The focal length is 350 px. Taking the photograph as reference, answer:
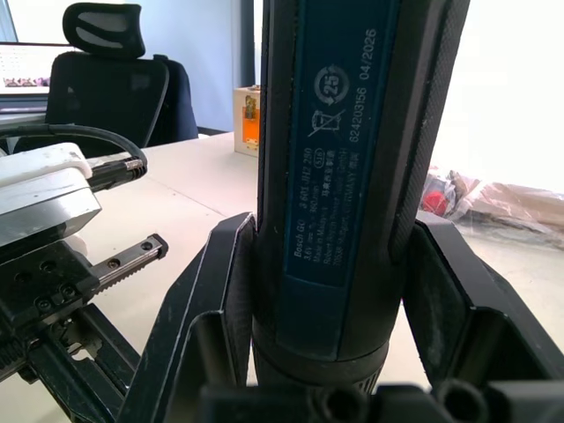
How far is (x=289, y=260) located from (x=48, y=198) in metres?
0.079

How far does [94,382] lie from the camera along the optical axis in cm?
12.5

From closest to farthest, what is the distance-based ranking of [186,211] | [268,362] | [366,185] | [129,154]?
[366,185]
[268,362]
[129,154]
[186,211]

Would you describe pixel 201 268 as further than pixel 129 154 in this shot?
No

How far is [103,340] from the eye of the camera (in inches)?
5.39

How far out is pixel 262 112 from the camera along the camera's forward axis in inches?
2.68

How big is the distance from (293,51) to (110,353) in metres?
0.133

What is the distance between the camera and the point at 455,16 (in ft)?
0.187

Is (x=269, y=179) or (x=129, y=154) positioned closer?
(x=269, y=179)

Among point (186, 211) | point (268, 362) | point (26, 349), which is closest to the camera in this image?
point (268, 362)

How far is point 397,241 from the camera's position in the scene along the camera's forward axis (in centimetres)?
7.1

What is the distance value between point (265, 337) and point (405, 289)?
3.8 centimetres

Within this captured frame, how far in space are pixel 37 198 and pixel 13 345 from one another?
0.237 feet

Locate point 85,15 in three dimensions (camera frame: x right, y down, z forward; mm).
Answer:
(-550, -545, 945)

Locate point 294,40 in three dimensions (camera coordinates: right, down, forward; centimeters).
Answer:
(0.2, -3.0, 6.0)

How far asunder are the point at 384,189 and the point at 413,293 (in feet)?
0.096

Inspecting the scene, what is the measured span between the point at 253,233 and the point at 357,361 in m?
0.042

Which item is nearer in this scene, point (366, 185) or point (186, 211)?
point (366, 185)

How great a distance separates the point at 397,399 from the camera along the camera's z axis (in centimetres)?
5.0

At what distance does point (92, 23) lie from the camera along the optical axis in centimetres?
95.3

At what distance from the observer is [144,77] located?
1.008m

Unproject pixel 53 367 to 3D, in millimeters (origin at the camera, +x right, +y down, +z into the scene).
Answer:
(-85, 58, 126)

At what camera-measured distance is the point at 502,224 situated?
0.447 metres
